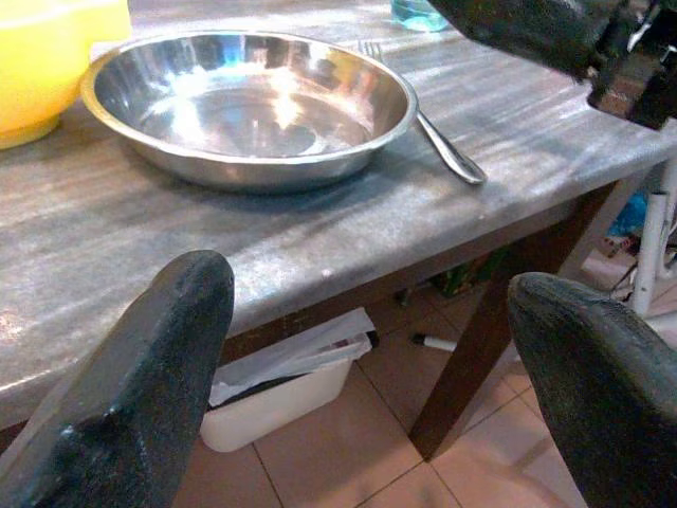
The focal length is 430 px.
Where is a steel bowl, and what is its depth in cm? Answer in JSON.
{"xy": [245, 111], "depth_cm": 25.2}
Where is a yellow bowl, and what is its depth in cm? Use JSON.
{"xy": [48, 36], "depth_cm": 17.7}
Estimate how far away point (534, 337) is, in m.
0.088
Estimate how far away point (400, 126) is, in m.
0.207
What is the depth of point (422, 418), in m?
0.814
